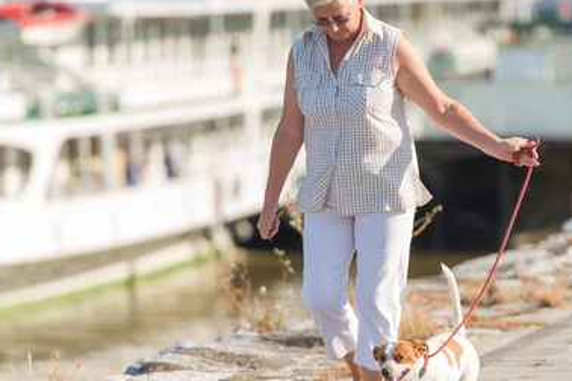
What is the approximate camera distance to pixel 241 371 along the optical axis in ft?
54.7

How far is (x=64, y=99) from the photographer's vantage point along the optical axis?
172 ft

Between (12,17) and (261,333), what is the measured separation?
122 ft

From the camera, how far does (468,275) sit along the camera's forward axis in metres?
22.8

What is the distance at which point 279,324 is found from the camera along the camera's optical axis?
19421 millimetres

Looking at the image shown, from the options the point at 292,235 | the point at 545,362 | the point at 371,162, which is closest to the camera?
the point at 371,162

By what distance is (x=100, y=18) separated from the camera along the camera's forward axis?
59.5 meters

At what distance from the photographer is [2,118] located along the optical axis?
49471 millimetres

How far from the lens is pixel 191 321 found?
1839 inches

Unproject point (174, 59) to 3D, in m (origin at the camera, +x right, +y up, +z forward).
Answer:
(-1.88, 2.21, 64.69)

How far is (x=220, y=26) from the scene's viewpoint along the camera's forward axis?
6681cm

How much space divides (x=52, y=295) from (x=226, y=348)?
3233 cm

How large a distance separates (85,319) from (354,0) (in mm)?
35467

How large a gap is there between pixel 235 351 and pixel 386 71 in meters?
5.02

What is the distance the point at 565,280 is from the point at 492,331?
3.07m

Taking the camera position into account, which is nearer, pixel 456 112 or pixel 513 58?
pixel 456 112

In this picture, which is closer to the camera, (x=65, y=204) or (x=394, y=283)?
(x=394, y=283)

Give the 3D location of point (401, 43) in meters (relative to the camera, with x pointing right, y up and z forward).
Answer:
(0.38, 0.49, 12.71)

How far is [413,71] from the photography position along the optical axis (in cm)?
1273

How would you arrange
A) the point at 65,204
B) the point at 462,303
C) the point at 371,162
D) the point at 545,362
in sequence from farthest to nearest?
1. the point at 65,204
2. the point at 462,303
3. the point at 545,362
4. the point at 371,162

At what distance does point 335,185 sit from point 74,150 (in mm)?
42472

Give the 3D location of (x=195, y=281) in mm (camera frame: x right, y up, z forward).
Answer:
(-1280, -1302, 54433)

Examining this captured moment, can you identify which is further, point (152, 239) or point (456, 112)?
point (152, 239)
